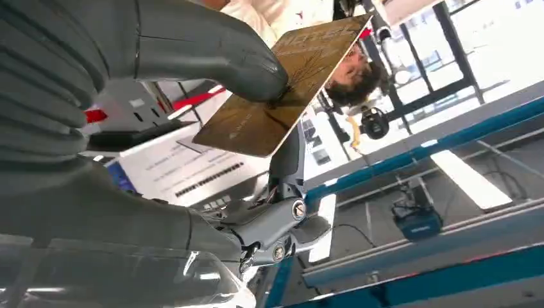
[request] Camera-to-pixel (397, 65) range, in meters? Use a full sentence.
[reply] Along the camera's viewing axis, pixel (397, 65) is 1.73 metres out.
[request] Which is farther away in this picture, pixel (387, 37) or pixel (261, 175)? Use a full sentence.
[reply] Depth comparison of pixel (387, 37) and pixel (261, 175): the farther is pixel (261, 175).
[request] Depth to pixel (383, 130), please. Report lengths in meters. Use a full sentence.
[reply] The camera depth at pixel (383, 130) is 1.97 metres.
[request] Let me check the distance from pixel (261, 175) to pixel (397, 65). Report lengths in meters. Use a full sentence.
[reply] Measured in 3D, the distance from pixel (261, 175) to pixel (397, 65) is 4.06 metres.
